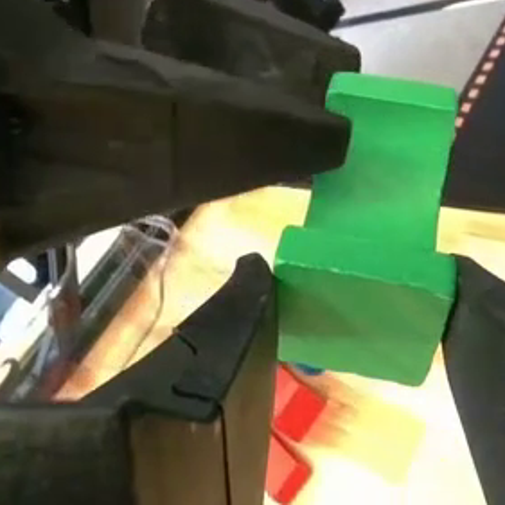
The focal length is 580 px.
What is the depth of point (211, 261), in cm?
54.5
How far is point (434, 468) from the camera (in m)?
0.297
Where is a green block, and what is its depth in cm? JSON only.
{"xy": [365, 279], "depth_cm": 9.4}
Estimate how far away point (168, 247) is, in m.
0.611
